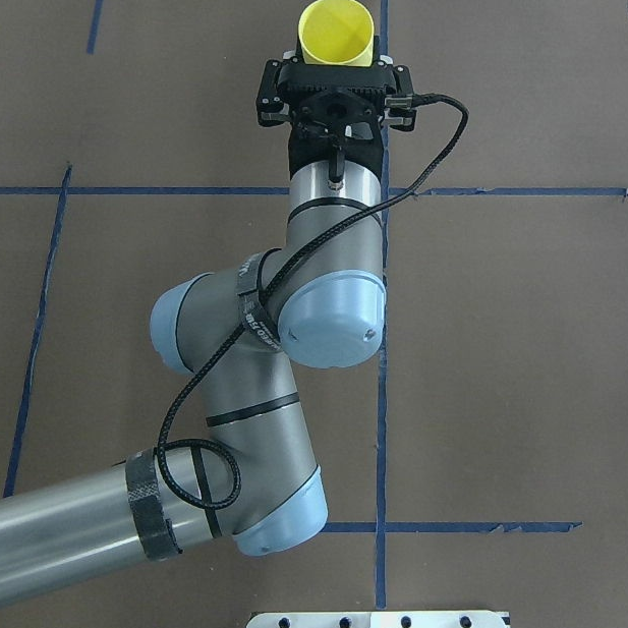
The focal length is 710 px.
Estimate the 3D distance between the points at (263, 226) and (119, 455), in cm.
31.0
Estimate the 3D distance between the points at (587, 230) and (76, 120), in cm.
67.4
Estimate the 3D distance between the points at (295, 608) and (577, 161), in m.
0.620
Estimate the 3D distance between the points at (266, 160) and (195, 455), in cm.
46.9
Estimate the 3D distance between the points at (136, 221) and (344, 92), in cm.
47.2
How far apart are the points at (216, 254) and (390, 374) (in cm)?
25.8
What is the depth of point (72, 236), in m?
0.867
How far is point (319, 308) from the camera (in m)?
0.491
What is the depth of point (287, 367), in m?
0.570
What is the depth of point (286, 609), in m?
0.723
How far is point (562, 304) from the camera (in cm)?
84.9
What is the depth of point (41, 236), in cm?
86.7
